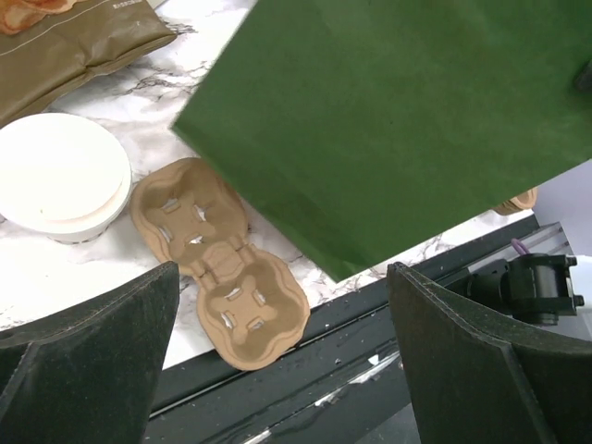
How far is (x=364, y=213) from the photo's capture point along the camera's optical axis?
1.001 feet

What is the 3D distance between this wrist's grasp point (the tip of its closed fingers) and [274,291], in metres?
0.24

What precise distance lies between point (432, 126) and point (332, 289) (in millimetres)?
266

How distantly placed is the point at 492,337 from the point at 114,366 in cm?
9.4

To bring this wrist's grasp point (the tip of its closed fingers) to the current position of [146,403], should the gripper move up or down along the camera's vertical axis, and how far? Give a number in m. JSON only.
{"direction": "down", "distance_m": 0.039}

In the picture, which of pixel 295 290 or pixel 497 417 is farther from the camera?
pixel 295 290

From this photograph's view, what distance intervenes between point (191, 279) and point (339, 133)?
221mm

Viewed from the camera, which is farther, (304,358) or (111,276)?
(304,358)

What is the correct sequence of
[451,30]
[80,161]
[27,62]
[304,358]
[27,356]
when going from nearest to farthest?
[27,356], [451,30], [80,161], [27,62], [304,358]

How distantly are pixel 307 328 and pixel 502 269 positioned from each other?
1.229 ft

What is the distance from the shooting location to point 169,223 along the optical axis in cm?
38.0

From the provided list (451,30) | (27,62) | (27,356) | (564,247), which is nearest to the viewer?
(27,356)

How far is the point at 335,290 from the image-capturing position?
456mm

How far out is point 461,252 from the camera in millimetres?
579

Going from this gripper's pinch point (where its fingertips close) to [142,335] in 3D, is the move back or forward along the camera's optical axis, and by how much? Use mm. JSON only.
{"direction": "back", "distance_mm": 36}

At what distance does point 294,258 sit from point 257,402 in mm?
164

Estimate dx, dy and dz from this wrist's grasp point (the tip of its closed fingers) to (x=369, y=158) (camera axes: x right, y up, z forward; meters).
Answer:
(0.059, 0.069, 0.119)

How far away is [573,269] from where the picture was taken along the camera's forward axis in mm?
425

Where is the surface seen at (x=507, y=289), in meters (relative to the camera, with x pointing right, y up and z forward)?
(0.286, -0.087, 0.491)

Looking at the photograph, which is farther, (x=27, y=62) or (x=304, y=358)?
(x=304, y=358)

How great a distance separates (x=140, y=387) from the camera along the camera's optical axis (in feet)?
0.37

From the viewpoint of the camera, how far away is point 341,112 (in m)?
0.25

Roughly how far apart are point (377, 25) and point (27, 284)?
1.142 feet

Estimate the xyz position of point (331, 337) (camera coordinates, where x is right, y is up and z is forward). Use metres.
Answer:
(0.040, -0.134, 0.439)

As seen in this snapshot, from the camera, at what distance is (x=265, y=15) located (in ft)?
0.74

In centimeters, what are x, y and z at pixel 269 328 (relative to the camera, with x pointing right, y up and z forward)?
(-3.0, -10.8, 38.1)

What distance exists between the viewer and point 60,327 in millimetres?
82
